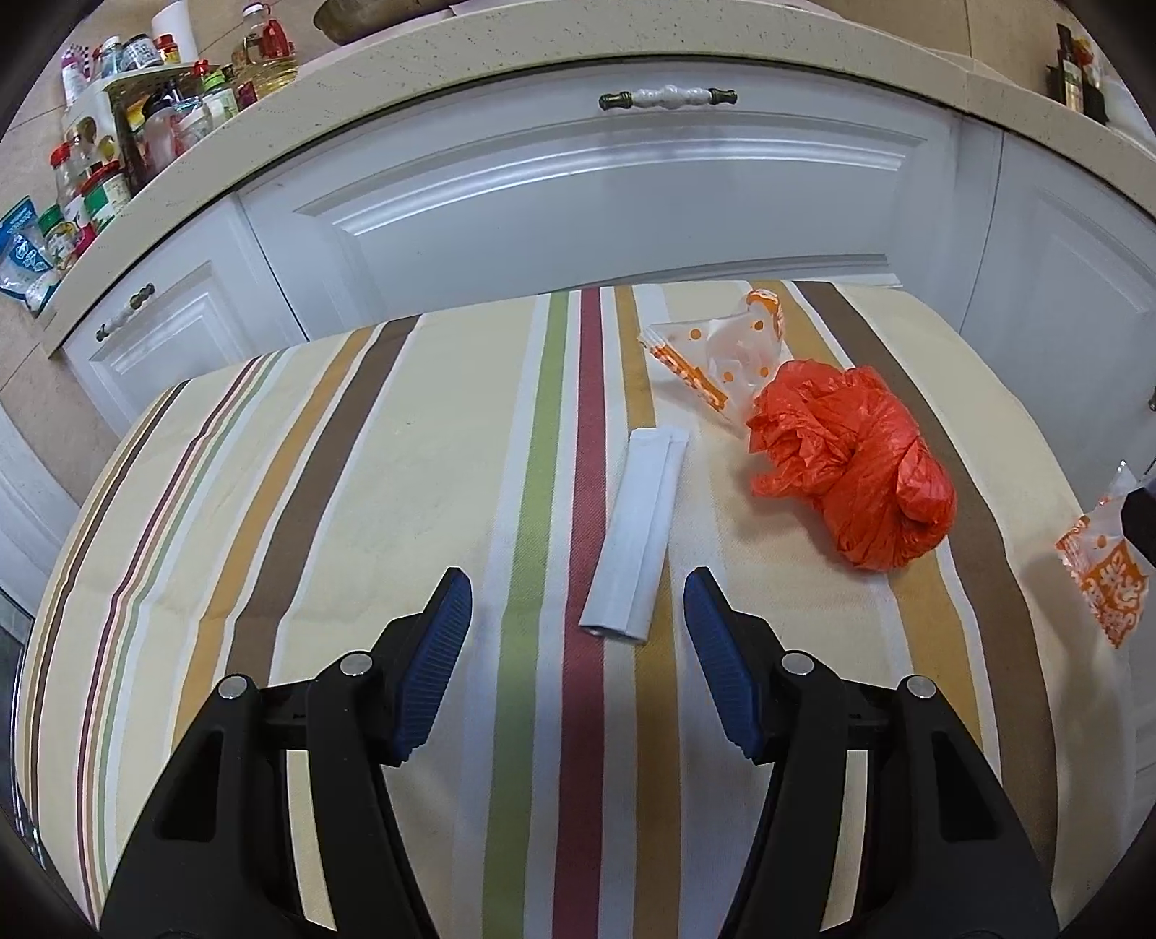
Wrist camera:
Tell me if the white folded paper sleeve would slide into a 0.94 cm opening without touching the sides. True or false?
false
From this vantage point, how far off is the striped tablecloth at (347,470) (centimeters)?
roughly 19.8 cm
